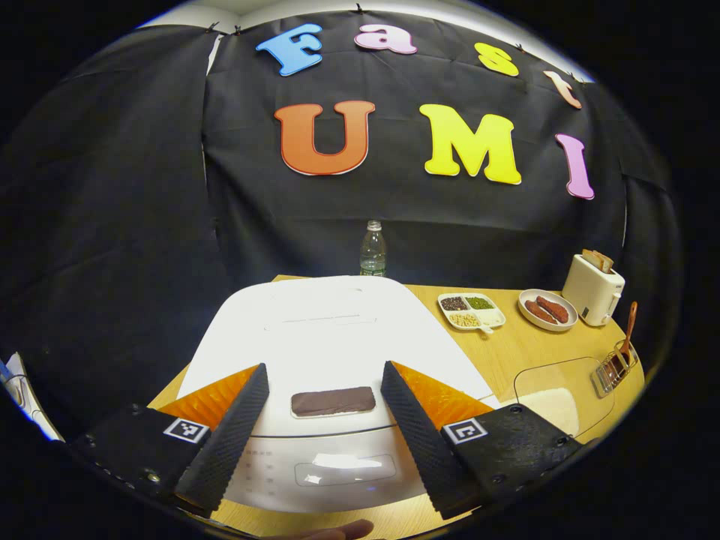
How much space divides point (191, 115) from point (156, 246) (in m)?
0.52

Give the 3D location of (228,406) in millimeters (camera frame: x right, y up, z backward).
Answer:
(-63, -77, -87)

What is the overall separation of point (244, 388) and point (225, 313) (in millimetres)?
164

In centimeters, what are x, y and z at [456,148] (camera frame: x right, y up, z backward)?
(32.1, 44.2, -63.5)

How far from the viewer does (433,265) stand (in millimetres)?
778

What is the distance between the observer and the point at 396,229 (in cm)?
74.4

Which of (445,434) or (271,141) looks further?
(271,141)

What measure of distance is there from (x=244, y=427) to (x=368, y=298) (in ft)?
0.71

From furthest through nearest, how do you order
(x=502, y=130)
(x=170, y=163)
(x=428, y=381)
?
(x=502, y=130)
(x=170, y=163)
(x=428, y=381)

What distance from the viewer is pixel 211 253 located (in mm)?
707

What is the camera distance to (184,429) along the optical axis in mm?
53

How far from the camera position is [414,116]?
605 millimetres

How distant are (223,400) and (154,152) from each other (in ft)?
2.54

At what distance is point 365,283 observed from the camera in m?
0.32

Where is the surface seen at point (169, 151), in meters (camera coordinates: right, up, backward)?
(-0.562, 0.417, -0.462)

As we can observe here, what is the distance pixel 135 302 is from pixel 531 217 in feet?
4.30

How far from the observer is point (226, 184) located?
678 mm

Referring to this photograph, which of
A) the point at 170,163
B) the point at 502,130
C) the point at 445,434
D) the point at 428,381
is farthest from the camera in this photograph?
the point at 502,130

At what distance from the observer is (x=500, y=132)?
1.919 feet

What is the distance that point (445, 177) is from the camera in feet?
2.21

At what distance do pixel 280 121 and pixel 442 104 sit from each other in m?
0.55

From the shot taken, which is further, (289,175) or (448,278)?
(448,278)

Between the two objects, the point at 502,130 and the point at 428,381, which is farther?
the point at 502,130
